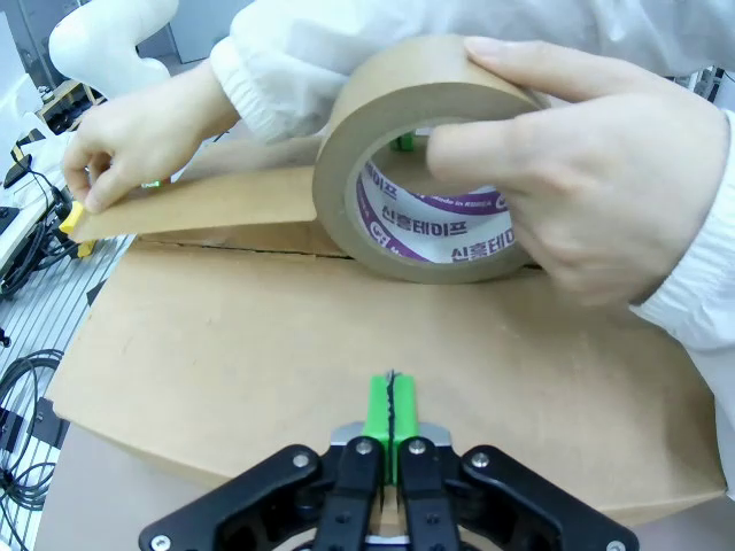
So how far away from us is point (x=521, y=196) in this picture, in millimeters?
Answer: 125 mm
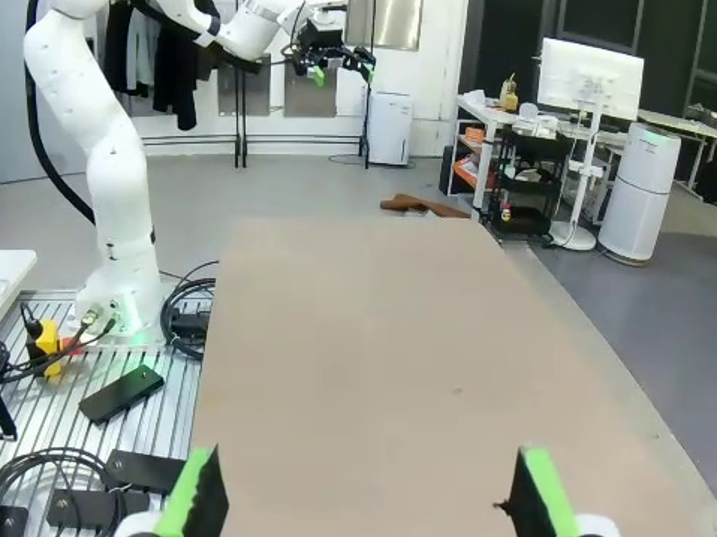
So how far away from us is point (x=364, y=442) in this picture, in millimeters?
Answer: 630 mm
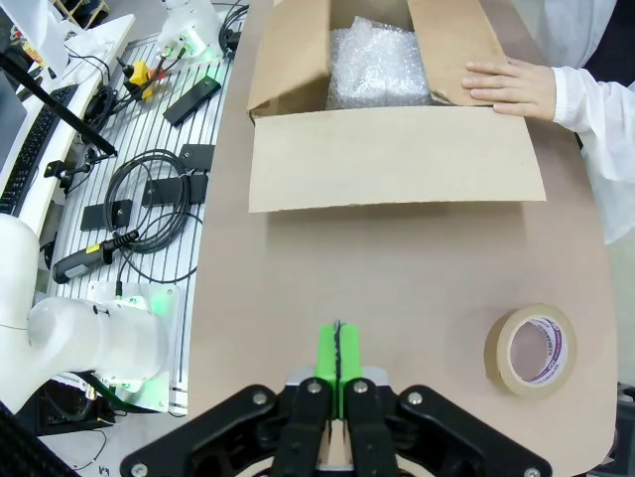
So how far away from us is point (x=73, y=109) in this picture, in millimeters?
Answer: 784 mm
